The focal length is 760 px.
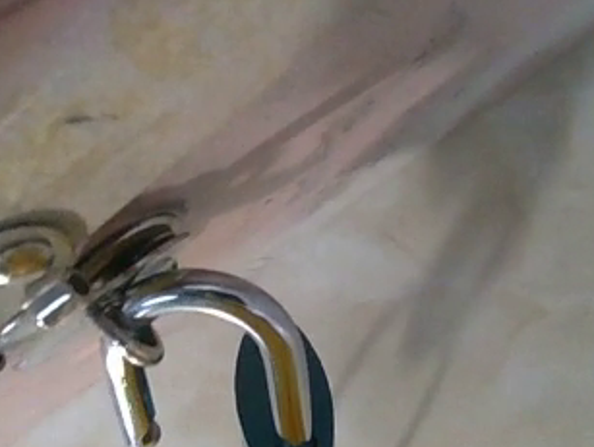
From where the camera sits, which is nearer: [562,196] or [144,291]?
[144,291]

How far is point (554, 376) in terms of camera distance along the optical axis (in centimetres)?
11.5

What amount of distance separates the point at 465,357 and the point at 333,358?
0.84 inches

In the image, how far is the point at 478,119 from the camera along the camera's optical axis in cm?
12.0

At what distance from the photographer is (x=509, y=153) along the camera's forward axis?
0.389 feet

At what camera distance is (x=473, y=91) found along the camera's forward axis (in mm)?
112

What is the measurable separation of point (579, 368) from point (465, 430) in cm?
2.0

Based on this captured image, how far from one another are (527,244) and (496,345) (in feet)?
0.053

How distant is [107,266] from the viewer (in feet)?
0.254

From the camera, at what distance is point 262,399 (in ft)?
0.295

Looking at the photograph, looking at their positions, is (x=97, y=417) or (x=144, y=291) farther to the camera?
(x=97, y=417)

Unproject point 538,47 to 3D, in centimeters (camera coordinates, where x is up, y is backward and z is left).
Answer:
(2.5, -11.0, -3.5)

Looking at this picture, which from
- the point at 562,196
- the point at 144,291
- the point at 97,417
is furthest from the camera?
the point at 97,417

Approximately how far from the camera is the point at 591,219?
0.114 meters

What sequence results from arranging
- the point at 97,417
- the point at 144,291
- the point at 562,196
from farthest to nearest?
1. the point at 97,417
2. the point at 562,196
3. the point at 144,291

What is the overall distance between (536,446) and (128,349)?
68mm

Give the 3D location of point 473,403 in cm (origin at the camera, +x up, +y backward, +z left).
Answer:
(-2.8, -11.8, -2.7)

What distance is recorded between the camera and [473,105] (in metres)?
0.118

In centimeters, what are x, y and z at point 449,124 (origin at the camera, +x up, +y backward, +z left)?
(1.5, -11.9, -2.4)

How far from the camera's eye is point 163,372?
0.135 meters

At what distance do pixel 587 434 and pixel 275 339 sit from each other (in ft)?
0.189

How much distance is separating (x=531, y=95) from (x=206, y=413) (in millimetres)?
75
